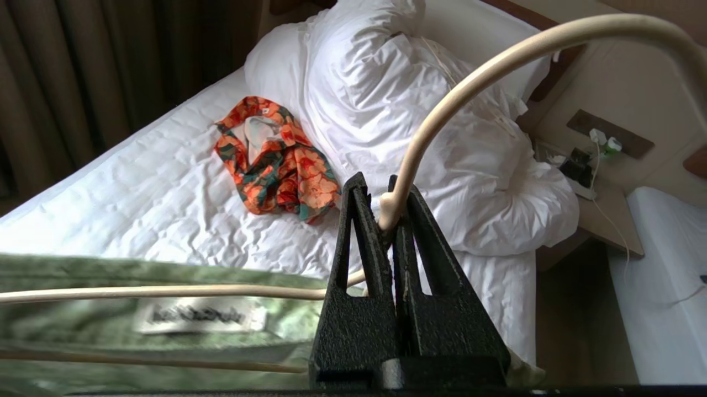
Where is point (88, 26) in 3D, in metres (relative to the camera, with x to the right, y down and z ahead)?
(-0.956, -0.621, 1.269)

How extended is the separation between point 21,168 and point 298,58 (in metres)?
1.11

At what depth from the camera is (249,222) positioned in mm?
877

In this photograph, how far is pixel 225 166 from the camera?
962 mm

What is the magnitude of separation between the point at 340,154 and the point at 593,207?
3.960 ft

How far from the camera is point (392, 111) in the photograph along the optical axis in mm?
877

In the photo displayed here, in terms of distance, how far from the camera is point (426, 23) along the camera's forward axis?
1217 millimetres

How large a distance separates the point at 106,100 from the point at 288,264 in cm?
118.3

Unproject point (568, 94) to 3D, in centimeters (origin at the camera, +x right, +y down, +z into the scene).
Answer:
(91.1, -45.0, 151.1)

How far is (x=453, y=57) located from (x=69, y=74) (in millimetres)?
1369

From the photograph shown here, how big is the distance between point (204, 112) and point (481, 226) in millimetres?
870

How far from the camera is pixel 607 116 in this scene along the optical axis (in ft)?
4.99

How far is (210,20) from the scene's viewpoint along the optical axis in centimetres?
178.9

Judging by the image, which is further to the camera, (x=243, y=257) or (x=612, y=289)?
(x=612, y=289)

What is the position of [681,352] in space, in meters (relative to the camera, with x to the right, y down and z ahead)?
(1.025, 0.480, 1.104)

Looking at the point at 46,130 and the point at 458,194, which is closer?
the point at 458,194

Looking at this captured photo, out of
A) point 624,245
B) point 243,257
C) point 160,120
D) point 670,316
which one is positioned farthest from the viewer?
point 624,245

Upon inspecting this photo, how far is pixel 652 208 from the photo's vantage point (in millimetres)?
1518

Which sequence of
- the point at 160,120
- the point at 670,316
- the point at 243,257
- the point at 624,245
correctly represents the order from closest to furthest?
the point at 243,257, the point at 160,120, the point at 670,316, the point at 624,245

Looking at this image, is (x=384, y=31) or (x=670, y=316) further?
(x=670, y=316)

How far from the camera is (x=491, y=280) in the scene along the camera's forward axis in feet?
3.12

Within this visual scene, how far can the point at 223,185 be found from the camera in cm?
92.2

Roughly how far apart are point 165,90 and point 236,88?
82.4 cm
